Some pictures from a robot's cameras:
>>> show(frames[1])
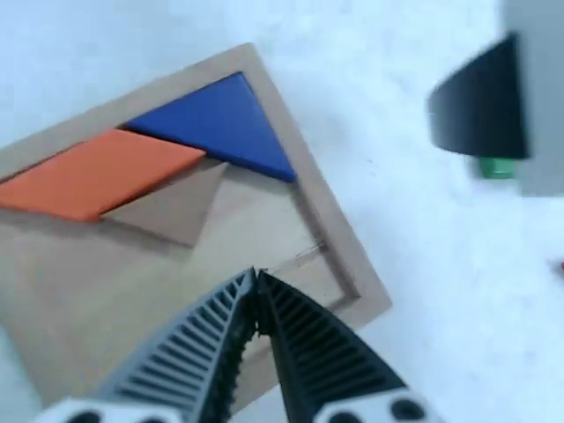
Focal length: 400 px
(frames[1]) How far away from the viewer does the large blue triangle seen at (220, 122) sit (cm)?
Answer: It's 15.1cm away.
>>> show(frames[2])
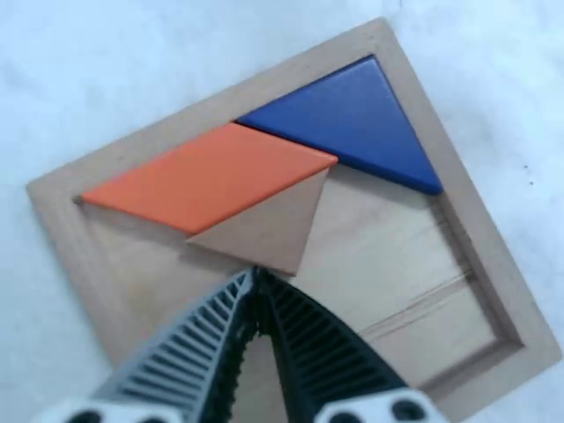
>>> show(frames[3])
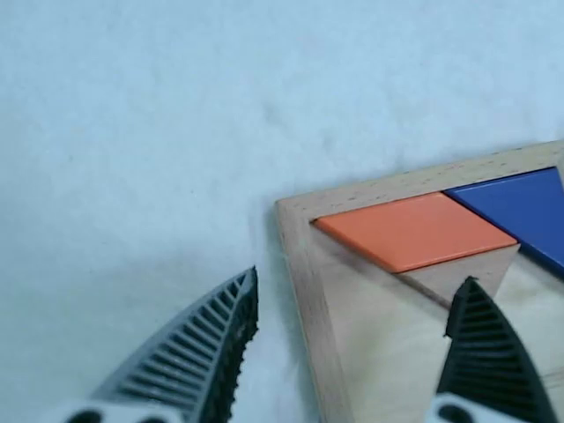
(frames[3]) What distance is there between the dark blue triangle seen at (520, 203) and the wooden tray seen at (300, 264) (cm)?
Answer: Best guess: 8.6cm.
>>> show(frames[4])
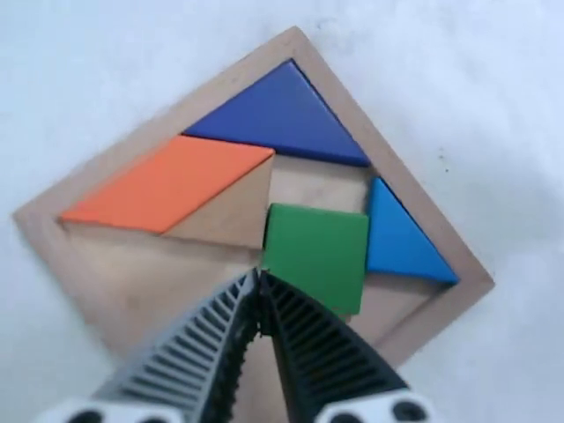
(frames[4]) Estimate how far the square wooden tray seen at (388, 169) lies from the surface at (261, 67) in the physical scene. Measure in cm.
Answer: My estimate is 5.8cm.
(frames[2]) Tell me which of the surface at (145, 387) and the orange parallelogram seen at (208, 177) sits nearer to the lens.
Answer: The surface at (145, 387) is closest.
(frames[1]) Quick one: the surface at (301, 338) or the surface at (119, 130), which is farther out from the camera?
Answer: The surface at (119, 130) is further.
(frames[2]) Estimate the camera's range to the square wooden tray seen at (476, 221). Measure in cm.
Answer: Depth: 12.4cm.
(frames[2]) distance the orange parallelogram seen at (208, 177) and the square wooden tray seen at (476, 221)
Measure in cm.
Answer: I get 8.3cm.
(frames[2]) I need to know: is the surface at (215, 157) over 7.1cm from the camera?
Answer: Yep.
